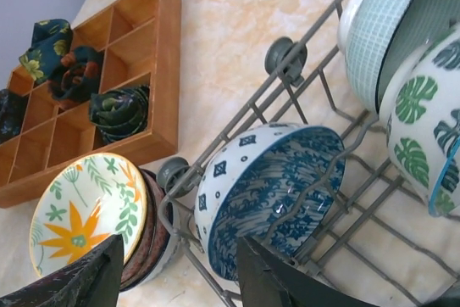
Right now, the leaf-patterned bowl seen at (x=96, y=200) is 19.7 cm from the gripper tips.
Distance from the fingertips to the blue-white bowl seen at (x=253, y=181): 12.7 cm.
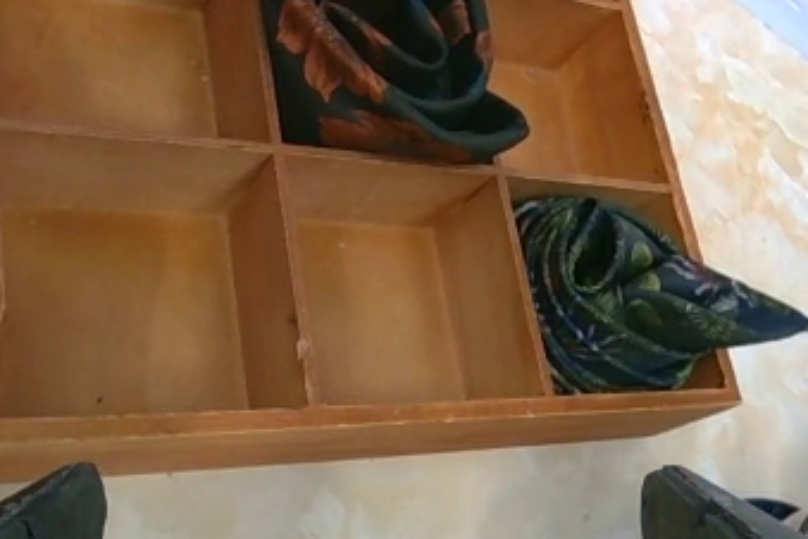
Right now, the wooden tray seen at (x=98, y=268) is 17.7 cm from the gripper tips.
